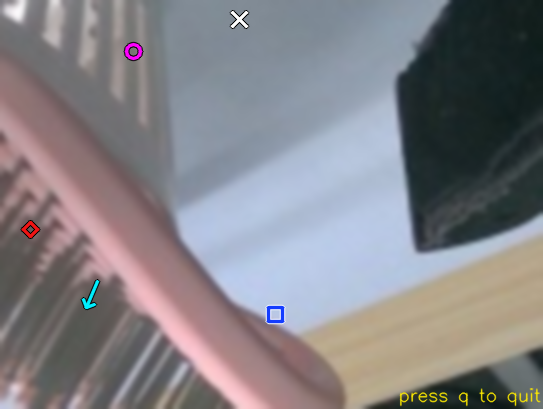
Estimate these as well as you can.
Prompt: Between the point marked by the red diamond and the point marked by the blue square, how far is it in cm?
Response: 23.0 centimetres

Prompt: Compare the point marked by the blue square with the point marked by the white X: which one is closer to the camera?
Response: the point marked by the white X

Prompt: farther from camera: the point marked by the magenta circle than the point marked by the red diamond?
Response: yep

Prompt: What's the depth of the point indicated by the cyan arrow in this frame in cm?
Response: 10.1 centimetres

